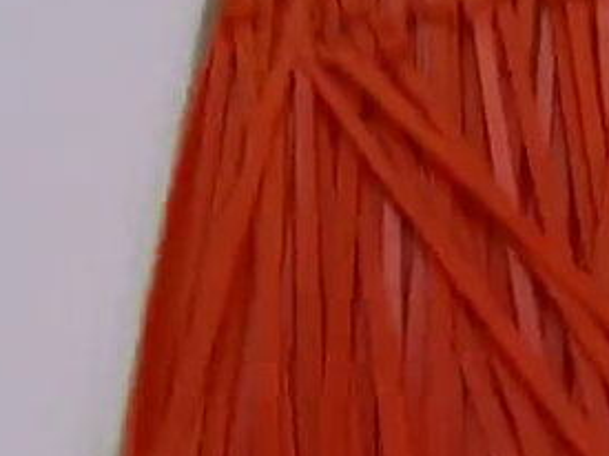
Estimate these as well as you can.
[request] Is distance camera to the spot at (7, 432) smaller than 0.15 m? (Y/N)
[reply] N
[request] Is distance camera to the spot at (160, 111) smaller than 0.43 m? (Y/N)
[reply] Y
[request] Is distance camera to the spot at (100, 85) smaller than 0.6 m? (Y/N)
[reply] Y
[request] Is distance camera to the spot at (386, 69) smaller than 0.1 m? (Y/N)
[reply] N
[request] Is distance camera to the spot at (71, 27) smaller than 0.5 m? (Y/N)
[reply] Y
[request] Is distance camera to the spot at (171, 198) smaller than 0.1 m? (Y/N)
[reply] N
